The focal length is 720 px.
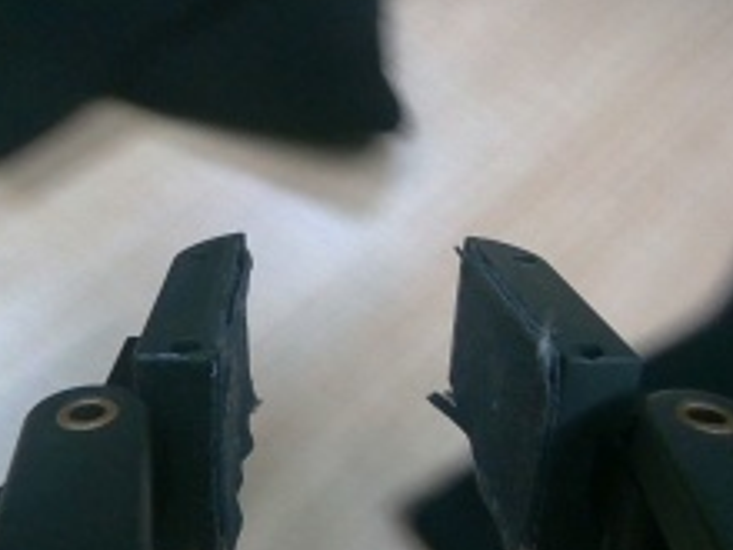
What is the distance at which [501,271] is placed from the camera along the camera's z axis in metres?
0.09

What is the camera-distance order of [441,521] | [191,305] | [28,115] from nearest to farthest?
1. [191,305]
2. [441,521]
3. [28,115]

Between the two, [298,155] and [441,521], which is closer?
[441,521]

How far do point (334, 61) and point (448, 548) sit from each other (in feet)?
0.38

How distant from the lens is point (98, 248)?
0.520ft

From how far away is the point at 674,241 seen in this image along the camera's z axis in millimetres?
188

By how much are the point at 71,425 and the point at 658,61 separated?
0.657 feet

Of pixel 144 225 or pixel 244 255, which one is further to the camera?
pixel 144 225

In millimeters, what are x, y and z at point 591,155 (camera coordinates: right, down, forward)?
(58, -31, 196)

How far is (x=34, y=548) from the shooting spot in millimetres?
53

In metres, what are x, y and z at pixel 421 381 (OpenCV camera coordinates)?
(0.011, 0.023, 0.159)

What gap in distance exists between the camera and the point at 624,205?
0.625ft

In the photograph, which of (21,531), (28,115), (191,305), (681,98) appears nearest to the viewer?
(21,531)

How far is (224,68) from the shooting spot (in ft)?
0.58

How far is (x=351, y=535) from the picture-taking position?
0.14 m

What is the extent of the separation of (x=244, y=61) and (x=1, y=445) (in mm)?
105

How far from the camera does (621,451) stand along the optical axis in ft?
0.26

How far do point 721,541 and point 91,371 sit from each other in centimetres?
12.2

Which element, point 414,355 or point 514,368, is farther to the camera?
point 414,355

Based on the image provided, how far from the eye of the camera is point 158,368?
0.07 meters

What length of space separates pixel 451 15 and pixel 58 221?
123 millimetres

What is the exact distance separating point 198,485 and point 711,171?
0.569 feet

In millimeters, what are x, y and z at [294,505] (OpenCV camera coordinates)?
(-14, 46, 142)
